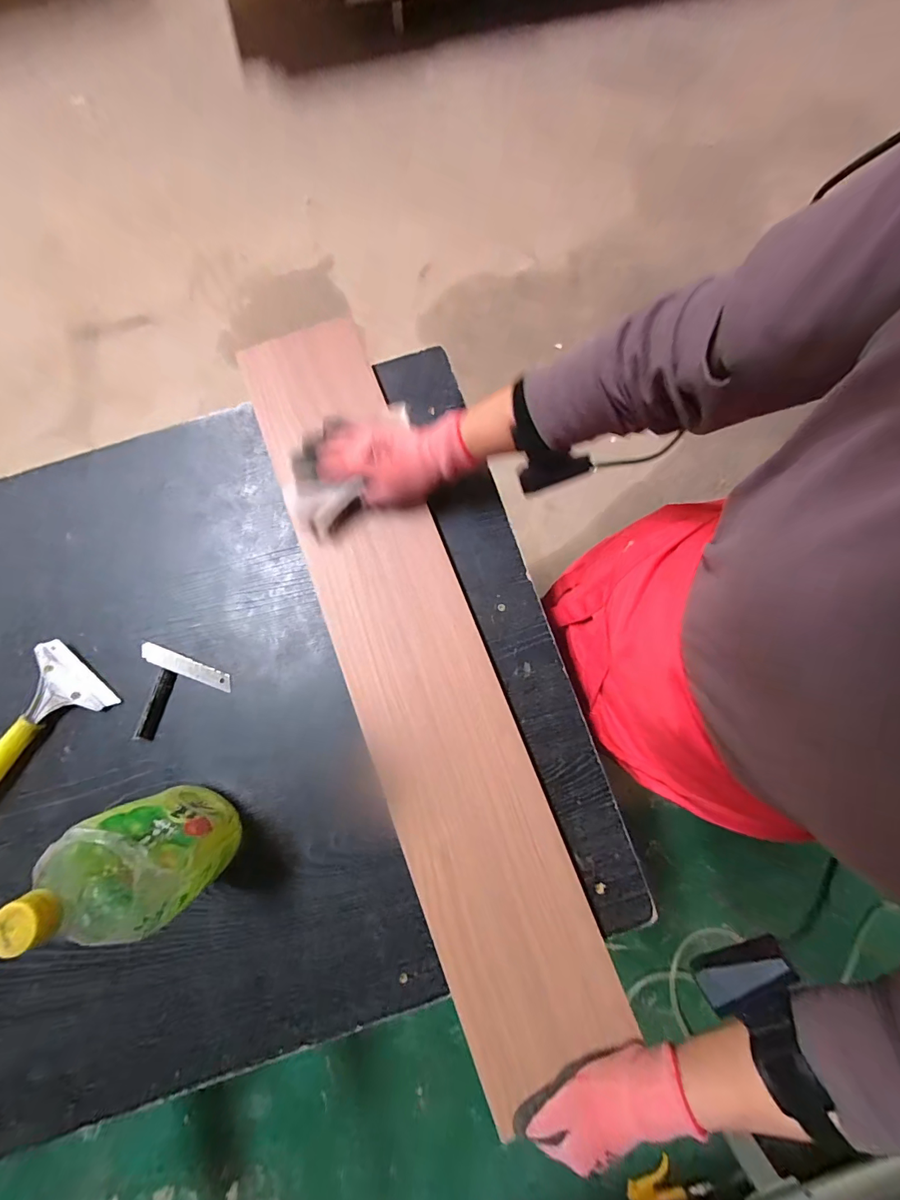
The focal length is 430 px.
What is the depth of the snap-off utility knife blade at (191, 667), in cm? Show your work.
Opposite edges: (140, 649), (231, 686)
Physical span ≈ 10.5 cm
Span in pixels = √((231 − 140)² + (686 − 649)²) = 98 px
Depth = focal length × physical span / span in pixels = 430 × 10.5 / 98 = 46.1 cm
